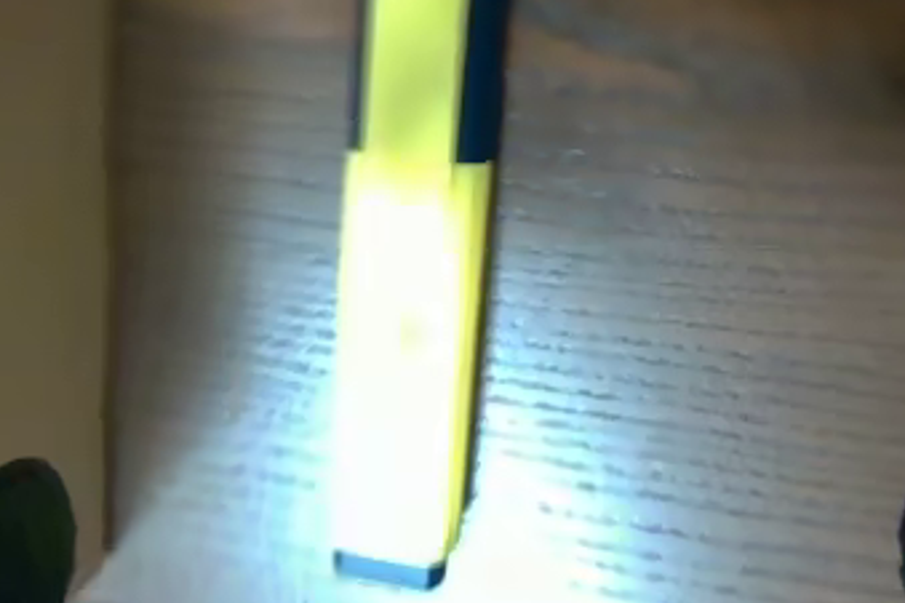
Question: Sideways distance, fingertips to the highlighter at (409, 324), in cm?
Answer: Probably 1.2 cm left.

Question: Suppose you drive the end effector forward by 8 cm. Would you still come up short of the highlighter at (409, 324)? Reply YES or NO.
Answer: NO

